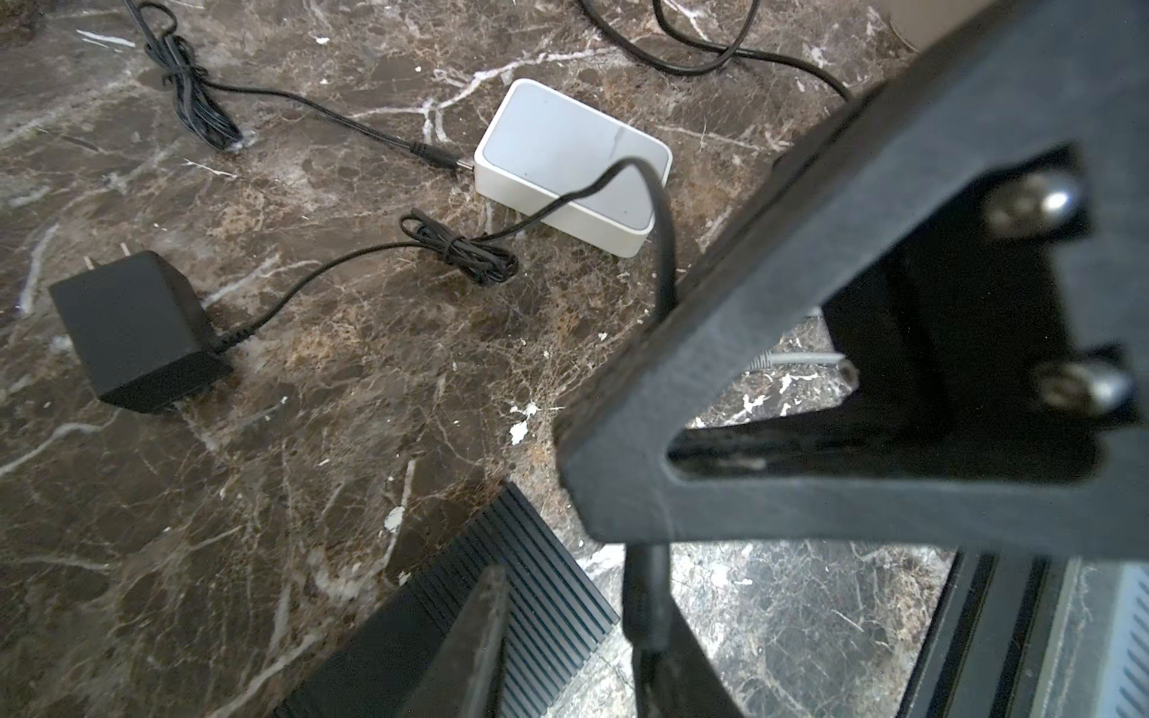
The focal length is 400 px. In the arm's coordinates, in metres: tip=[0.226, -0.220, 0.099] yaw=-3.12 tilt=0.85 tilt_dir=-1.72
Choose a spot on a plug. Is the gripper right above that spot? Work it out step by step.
Plug: at (645, 591)
Going straight down, the gripper lands at: (531, 565)
Error right in the image ≈ 0.008 m
Error up in the image ≈ 0.004 m
Image right, in the arm's axes = (cos(yaw), sin(yaw)) = (cos(-3.12), sin(-3.12)) = (-1.000, -0.022)
Image up, in the arm's axes = (-sin(yaw), cos(yaw)) = (0.022, -1.000)
Move = error right * image right + error up * image up = 0.008 * (-1.000, -0.022) + 0.004 * (0.022, -1.000) = (-0.008, -0.004) m
Goal = tip + move = (0.226, -0.220) + (-0.008, -0.004) = (0.218, -0.224) m
Distance to move = sqrt((-0.008)^2 + (-0.004)^2) = 0.009 m
Lined up (within 0.02 m)? 0.009 < 0.02, so yes
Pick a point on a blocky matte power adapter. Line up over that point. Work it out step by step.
Blocky matte power adapter: at (136, 329)
Going straight down, the gripper lands at: (531, 565)
Error right in the image ≈ -0.153 m
Error up in the image ≈ 0.079 m
Image right, in the arm's axes = (cos(yaw), sin(yaw)) = (cos(-3.12), sin(-3.12)) = (-1.000, -0.022)
Image up, in the arm's axes = (-sin(yaw), cos(yaw)) = (0.022, -1.000)
Move = error right * image right + error up * image up = -0.153 * (-1.000, -0.022) + 0.079 * (0.022, -1.000) = (0.155, -0.076) m
Goal = tip + move = (0.226, -0.220) + (0.155, -0.076) = (0.381, -0.296) m
Distance to move = sqrt(0.155^2 + (-0.076)^2) = 0.173 m
Lined up already (within 0.02 m)? 0.173 >= 0.02, so no
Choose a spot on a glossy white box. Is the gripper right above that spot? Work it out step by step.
Glossy white box: at (572, 168)
Going straight down, the gripper lands at: (531, 565)
Error right in the image ≈ 0.018 m
Error up in the image ≈ 0.188 m
Image right, in the arm's axes = (cos(yaw), sin(yaw)) = (cos(-3.12), sin(-3.12)) = (-1.000, -0.022)
Image up, in the arm's axes = (-sin(yaw), cos(yaw)) = (0.022, -1.000)
Move = error right * image right + error up * image up = 0.018 * (-1.000, -0.022) + 0.188 * (0.022, -1.000) = (-0.014, -0.188) m
Goal = tip + move = (0.226, -0.220) + (-0.014, -0.188) = (0.212, -0.408) m
Distance to move = sqrt((-0.014)^2 + (-0.188)^2) = 0.189 m
Lined up (within 0.02 m)? 0.189 >= 0.02, so no
